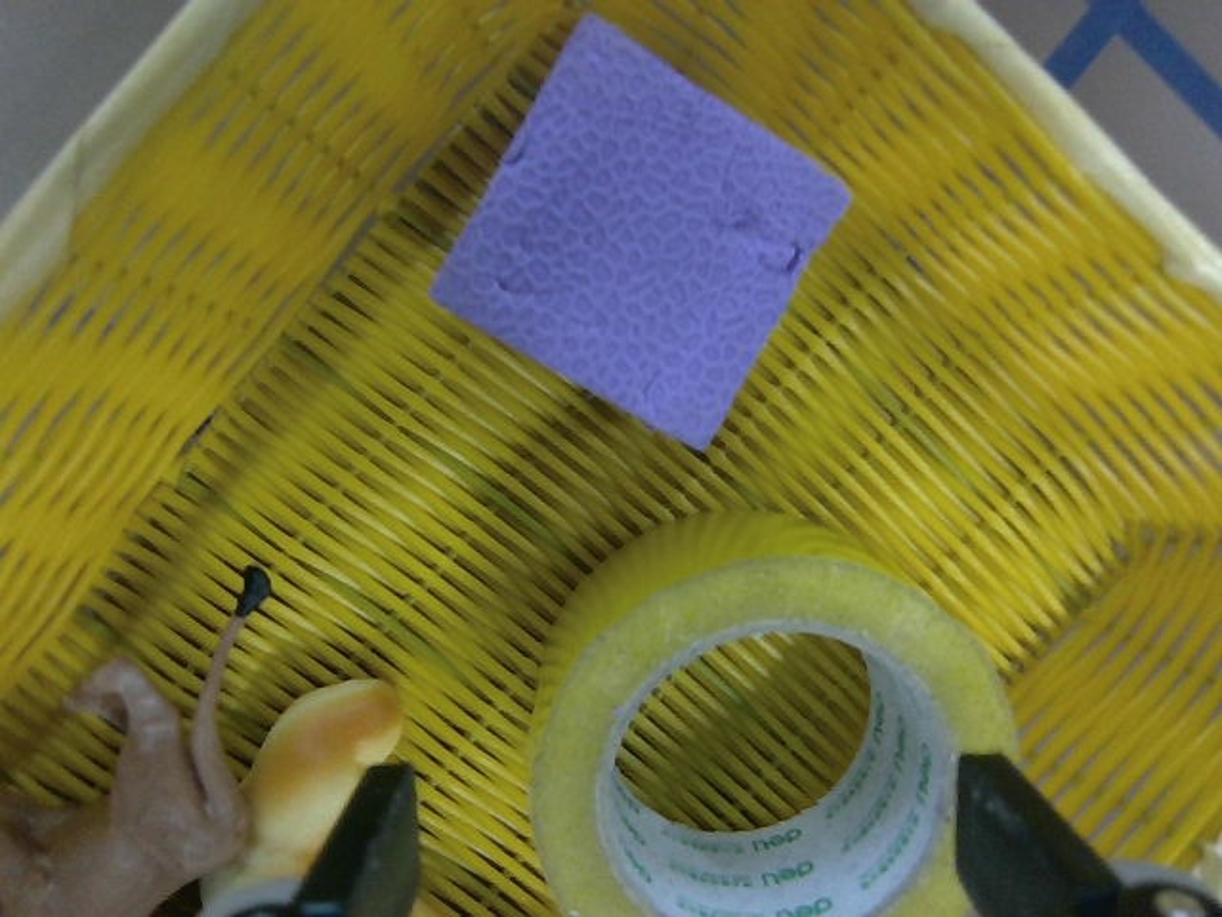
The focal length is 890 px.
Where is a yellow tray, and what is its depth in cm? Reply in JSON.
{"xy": [982, 392], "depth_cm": 24.7}
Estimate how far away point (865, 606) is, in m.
0.196
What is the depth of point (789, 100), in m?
0.219
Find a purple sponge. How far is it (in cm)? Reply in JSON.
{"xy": [646, 228], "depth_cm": 16.6}
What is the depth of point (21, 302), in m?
0.163
